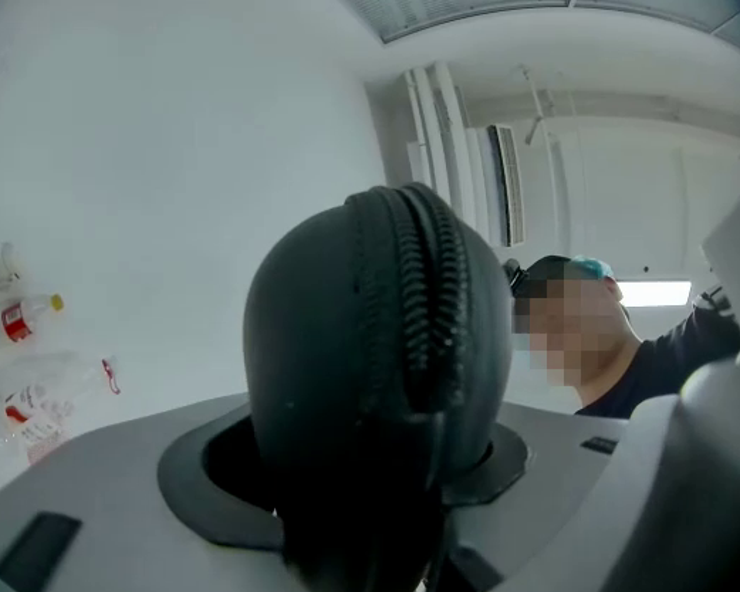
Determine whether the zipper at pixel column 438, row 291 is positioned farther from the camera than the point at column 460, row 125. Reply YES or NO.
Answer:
NO
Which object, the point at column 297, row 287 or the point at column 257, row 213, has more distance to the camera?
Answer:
the point at column 257, row 213
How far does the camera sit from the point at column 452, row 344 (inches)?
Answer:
2.9 inches
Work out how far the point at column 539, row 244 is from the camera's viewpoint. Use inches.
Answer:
66.3 inches
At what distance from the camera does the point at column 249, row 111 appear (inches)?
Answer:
19.1 inches
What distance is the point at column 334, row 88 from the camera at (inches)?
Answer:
34.5 inches
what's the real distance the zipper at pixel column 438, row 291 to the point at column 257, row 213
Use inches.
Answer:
26.3 inches
